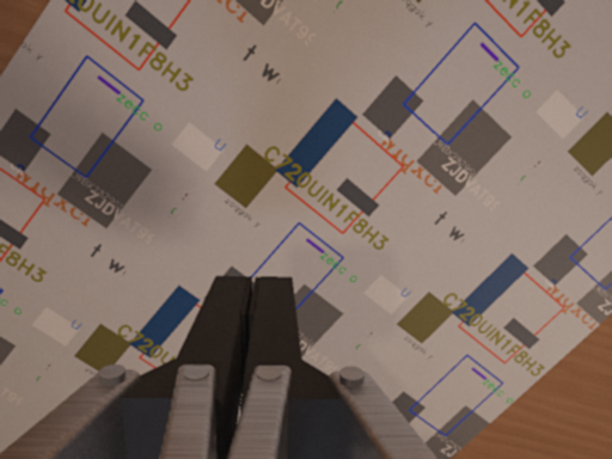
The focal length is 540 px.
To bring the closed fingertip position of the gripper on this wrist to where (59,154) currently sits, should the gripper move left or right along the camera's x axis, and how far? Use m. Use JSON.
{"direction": "left", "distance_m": 0.062}

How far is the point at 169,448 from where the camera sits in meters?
0.078

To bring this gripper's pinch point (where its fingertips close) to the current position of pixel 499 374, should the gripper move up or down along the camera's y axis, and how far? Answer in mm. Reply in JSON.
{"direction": "down", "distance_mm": 31}

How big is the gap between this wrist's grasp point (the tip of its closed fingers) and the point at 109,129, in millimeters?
73

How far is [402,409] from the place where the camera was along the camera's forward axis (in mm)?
208

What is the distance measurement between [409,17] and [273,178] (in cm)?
6.4

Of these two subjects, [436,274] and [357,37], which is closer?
[357,37]

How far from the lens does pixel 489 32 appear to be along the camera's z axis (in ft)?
0.536

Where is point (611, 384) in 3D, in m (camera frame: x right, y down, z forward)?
(0.119, 0.060, 0.209)

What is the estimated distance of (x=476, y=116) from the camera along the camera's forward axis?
0.172 m

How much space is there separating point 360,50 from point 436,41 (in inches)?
0.92

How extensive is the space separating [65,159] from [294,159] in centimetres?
7.2

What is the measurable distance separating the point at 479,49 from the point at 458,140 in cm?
2.8

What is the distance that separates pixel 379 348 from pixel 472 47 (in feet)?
0.353

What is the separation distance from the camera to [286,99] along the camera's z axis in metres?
0.167

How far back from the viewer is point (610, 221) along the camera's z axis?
0.186 m

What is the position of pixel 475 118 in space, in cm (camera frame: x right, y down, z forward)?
(5.4, -3.5, 17.2)

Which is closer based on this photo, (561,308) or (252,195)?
(252,195)

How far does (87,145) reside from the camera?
168 millimetres

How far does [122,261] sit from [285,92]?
7.8 centimetres

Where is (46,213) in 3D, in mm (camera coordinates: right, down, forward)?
(-84, -5, 175)

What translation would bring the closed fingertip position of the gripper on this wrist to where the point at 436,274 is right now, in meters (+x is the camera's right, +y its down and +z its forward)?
(0.061, -0.008, 0.036)

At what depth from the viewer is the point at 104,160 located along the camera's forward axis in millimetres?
170

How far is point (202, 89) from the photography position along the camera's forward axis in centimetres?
16.4

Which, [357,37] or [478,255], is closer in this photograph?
[357,37]
